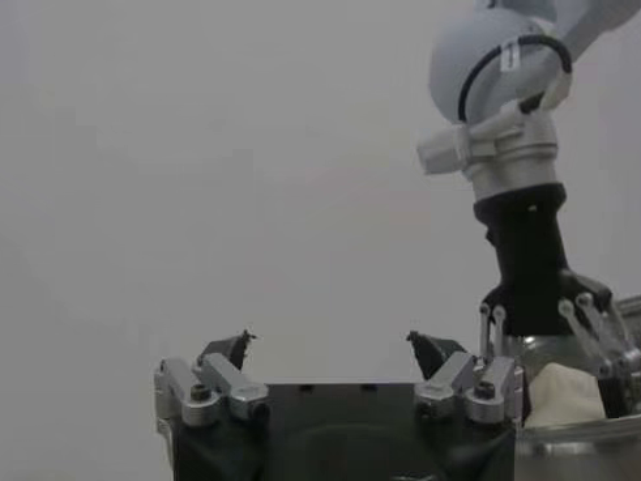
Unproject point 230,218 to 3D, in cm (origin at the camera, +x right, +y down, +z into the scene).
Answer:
(-13.6, -3.2, 64.5)

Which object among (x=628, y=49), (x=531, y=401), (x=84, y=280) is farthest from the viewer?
(x=628, y=49)

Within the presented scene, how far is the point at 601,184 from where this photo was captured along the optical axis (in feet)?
2.265

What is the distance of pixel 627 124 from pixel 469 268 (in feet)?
1.173

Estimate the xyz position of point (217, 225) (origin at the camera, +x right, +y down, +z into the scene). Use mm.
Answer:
(-156, -23, 643)

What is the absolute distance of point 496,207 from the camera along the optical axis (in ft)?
1.108

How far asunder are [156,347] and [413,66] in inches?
23.22

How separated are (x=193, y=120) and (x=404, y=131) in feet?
1.072

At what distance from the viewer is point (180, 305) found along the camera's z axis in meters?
0.630

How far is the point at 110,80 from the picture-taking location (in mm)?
646

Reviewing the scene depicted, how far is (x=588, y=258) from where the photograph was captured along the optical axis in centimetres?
67.5

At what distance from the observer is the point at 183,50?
66.1 cm

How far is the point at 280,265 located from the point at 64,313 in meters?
0.324

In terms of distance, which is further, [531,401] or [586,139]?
[586,139]

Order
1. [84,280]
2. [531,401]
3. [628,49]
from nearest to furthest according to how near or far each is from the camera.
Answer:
[531,401] < [84,280] < [628,49]

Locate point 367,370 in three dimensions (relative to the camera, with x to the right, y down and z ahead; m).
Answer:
(0.069, 0.192, 0.638)

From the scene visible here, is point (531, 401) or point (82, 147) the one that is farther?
point (82, 147)

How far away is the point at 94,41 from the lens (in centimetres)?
64.8

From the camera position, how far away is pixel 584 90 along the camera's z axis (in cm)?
70.7

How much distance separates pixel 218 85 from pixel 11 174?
337 mm

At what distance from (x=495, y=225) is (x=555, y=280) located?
6.0cm

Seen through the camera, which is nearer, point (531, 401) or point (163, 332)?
point (531, 401)

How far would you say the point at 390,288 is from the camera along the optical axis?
652 mm
